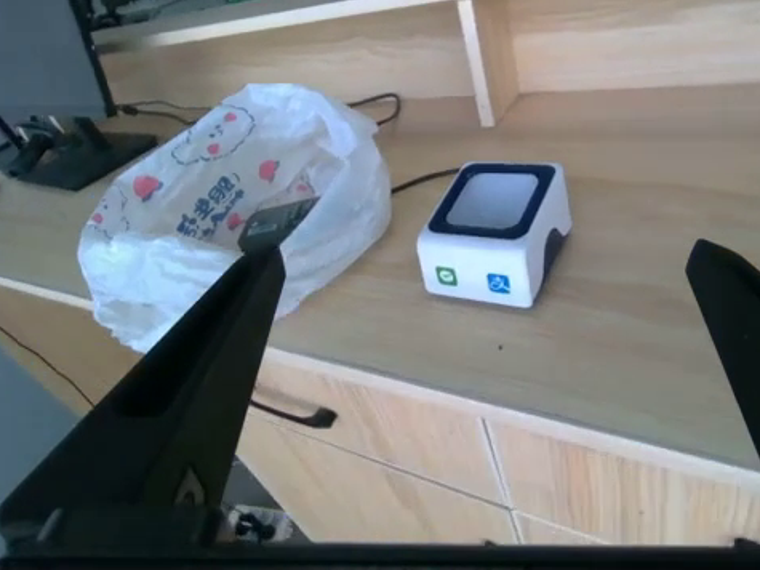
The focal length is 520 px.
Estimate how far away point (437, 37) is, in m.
0.691
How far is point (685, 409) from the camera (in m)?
0.301
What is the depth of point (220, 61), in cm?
88.9
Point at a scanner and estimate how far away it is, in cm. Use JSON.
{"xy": [492, 234], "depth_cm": 37.8}
